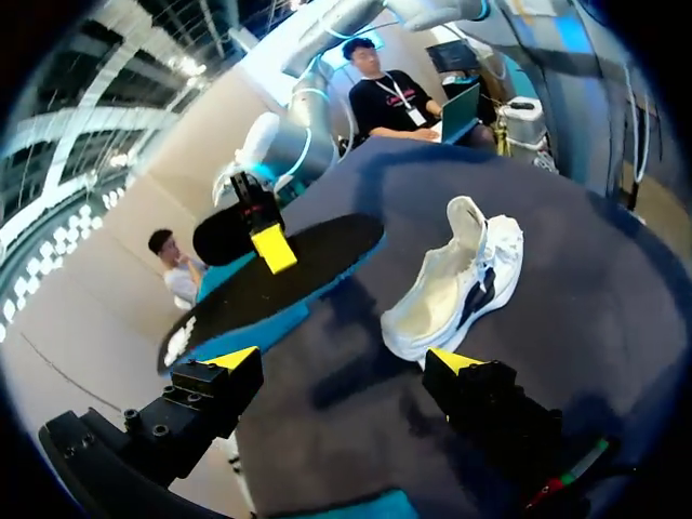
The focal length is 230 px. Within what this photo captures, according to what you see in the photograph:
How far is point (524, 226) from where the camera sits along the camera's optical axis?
325mm

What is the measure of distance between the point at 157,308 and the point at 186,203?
125.8 cm

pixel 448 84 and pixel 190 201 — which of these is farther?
pixel 190 201

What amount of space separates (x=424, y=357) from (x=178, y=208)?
2904mm

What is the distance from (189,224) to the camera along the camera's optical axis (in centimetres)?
226.6

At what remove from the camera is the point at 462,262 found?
31.5cm

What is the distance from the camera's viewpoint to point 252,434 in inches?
14.85

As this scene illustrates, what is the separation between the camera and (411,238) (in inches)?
18.85

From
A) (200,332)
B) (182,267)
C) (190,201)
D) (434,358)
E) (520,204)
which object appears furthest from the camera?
(190,201)

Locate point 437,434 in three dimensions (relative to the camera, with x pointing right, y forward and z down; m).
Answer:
(0.128, 0.230, 0.232)

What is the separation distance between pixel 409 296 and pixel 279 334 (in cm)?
33.9

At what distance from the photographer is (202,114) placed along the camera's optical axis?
5.228 feet

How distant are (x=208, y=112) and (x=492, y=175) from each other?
8.032 feet

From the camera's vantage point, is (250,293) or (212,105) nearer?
(250,293)

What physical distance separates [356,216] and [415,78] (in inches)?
104.17

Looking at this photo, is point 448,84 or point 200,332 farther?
point 448,84

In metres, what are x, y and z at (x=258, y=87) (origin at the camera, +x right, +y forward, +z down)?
(-0.820, 1.596, -1.711)

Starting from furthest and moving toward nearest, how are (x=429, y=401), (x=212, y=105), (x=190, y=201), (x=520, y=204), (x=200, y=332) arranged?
(x=190, y=201) > (x=212, y=105) > (x=520, y=204) > (x=429, y=401) > (x=200, y=332)

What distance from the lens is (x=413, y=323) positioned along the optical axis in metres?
0.293

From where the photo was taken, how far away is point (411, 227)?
499 millimetres

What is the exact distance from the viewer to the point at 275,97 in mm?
1548

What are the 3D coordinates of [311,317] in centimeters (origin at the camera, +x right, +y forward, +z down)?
(-7.2, 50.4, 11.9)

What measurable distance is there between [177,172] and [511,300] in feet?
9.330
